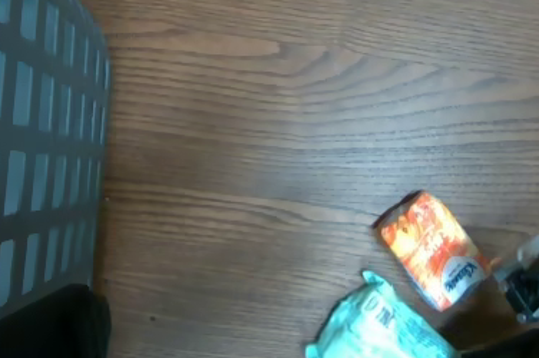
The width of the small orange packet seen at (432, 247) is 50 mm.
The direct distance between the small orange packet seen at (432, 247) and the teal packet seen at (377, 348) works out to 83 mm.
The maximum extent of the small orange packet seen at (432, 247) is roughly 80 mm.
